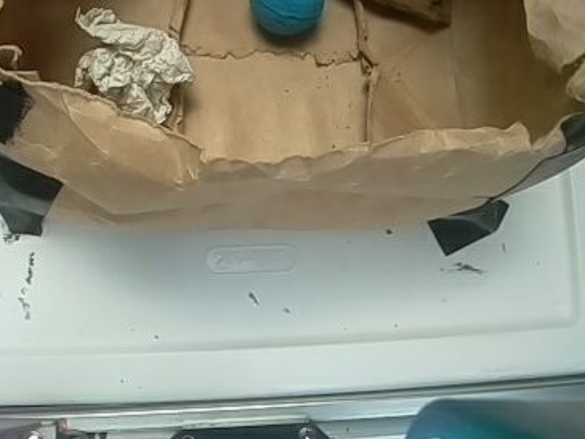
quick q: the spot at pixel 364,98 under 100 millimeters from the cam?
Answer:
No
Work out how far the white lid at 258,305 is from the camera's viewpoint. Reply in plain English. If something is missing from the image, reply 'null'.
Answer:
284 millimeters from the camera.
What's the distance to the spot at pixel 403,348 from the camera position? Reply in plain English.
Answer:
295 millimeters or so.
